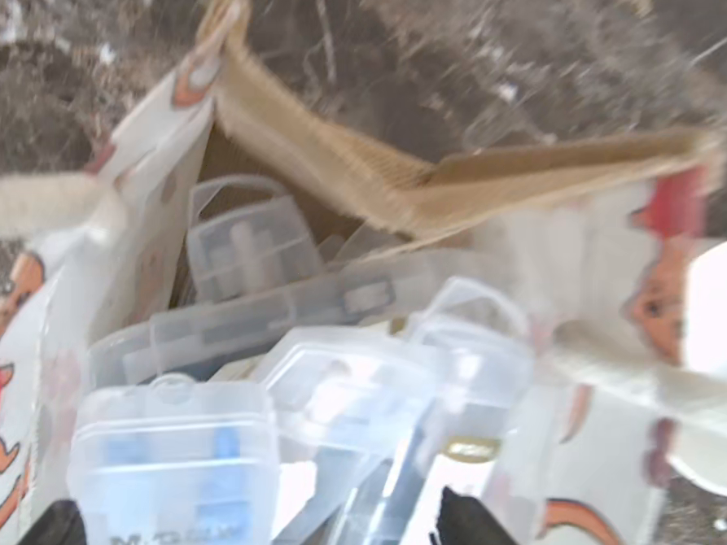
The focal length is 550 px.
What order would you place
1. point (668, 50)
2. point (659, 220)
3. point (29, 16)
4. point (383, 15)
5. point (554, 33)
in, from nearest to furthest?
point (659, 220)
point (29, 16)
point (383, 15)
point (554, 33)
point (668, 50)

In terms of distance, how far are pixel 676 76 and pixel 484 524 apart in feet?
0.971

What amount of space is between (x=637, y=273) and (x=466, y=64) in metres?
0.163

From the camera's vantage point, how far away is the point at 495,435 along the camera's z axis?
0.583 ft

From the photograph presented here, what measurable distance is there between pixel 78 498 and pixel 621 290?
0.138m

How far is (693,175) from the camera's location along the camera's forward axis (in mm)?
138

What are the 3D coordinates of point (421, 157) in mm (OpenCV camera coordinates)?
(26, -54, 276)

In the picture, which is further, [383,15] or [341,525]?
[383,15]

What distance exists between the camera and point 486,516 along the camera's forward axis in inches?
3.74

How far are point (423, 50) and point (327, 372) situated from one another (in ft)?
0.599

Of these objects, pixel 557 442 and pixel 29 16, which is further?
pixel 29 16

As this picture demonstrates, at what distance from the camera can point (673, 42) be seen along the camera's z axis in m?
0.313

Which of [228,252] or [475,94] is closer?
[228,252]

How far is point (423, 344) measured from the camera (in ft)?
0.530

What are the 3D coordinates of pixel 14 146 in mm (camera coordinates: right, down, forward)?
(-157, -53, 219)

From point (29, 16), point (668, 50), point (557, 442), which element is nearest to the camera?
point (557, 442)

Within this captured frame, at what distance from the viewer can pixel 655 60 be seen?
12.25 inches

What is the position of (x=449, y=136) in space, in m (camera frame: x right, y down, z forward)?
(0.040, -0.064, 0.281)

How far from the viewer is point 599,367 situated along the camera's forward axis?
15.1 centimetres

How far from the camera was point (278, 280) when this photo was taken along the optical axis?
0.607 ft

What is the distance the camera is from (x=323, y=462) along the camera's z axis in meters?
0.162

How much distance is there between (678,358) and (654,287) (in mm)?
15

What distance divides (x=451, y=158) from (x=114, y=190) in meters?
0.187
